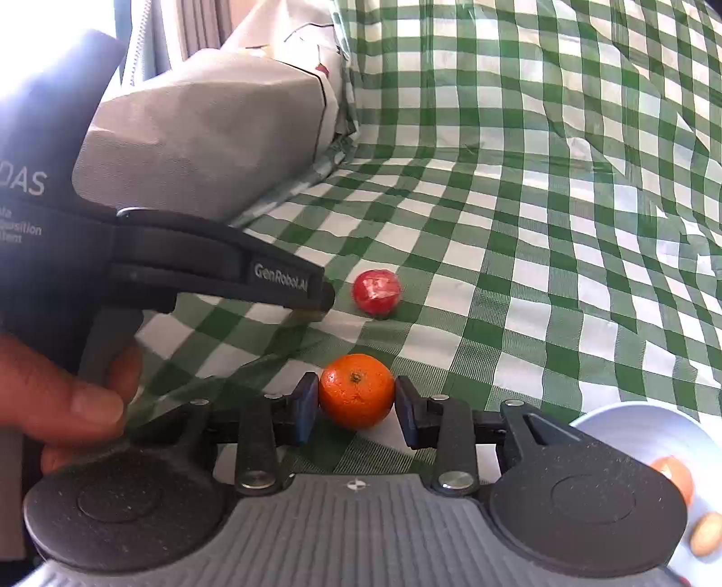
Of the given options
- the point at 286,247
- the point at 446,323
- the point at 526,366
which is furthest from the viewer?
the point at 286,247

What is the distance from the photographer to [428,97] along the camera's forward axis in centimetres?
40.6

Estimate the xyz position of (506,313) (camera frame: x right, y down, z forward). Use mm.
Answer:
(110, 8, 232)

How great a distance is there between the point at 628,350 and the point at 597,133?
0.996 feet

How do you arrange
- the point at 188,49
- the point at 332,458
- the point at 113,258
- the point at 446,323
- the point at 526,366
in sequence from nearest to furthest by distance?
the point at 113,258, the point at 332,458, the point at 526,366, the point at 446,323, the point at 188,49

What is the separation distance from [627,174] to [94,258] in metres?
0.50

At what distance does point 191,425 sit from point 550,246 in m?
0.33

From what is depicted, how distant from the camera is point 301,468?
6.14 inches

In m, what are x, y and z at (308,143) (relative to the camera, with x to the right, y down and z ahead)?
(-0.059, -0.194, 0.378)

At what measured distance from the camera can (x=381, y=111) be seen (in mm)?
445

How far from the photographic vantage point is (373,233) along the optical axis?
1.000ft

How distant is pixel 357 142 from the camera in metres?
0.45

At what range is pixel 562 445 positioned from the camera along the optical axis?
60 millimetres

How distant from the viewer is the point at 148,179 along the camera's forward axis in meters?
0.21

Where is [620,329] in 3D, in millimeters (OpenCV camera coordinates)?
(212, 21, 211)

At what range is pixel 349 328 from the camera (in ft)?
0.74

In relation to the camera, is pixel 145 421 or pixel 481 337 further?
pixel 481 337

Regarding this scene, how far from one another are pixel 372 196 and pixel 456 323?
19.1cm

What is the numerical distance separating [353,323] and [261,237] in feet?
0.45

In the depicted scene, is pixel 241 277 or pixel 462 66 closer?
pixel 241 277

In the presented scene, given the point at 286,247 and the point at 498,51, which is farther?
the point at 498,51

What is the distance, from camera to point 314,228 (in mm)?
315

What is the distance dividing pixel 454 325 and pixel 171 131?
26.5 centimetres
